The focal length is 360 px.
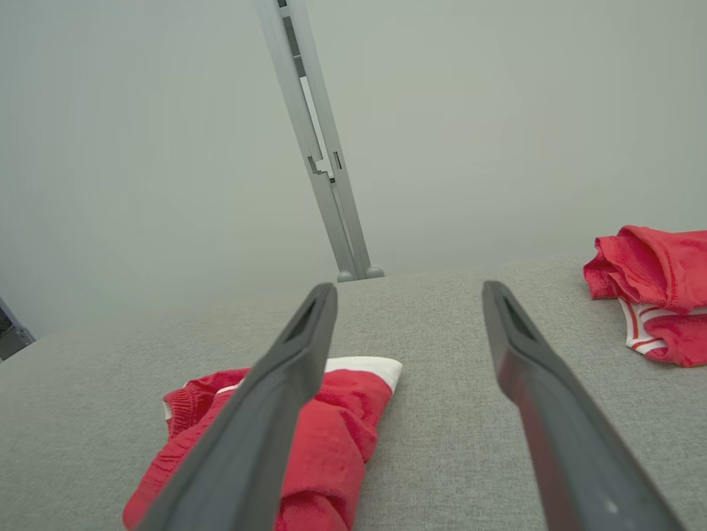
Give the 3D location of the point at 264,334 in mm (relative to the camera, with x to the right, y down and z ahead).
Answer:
(-98, 76, 417)

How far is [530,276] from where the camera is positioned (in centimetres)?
39.8

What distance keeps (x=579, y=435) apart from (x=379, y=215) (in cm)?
72.0

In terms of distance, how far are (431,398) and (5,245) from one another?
1.20m

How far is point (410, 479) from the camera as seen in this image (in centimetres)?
22.3

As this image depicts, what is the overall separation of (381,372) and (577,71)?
2.057 feet

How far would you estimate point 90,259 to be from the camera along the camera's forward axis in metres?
0.96

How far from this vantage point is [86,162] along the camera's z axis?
83.8 centimetres

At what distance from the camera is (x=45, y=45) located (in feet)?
2.42

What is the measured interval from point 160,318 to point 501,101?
25.76 inches

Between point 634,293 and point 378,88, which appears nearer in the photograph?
point 634,293

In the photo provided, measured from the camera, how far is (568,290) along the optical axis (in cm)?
35.0

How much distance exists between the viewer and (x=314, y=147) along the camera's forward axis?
28.79 inches

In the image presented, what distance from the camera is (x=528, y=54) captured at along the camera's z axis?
22.95 inches

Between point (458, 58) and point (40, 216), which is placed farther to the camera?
point (40, 216)

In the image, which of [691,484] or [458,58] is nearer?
[691,484]

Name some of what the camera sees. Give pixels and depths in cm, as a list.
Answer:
- garment (345, 420): 22.0 cm

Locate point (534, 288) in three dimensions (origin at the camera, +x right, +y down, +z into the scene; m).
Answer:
(0.192, 0.025, 0.369)
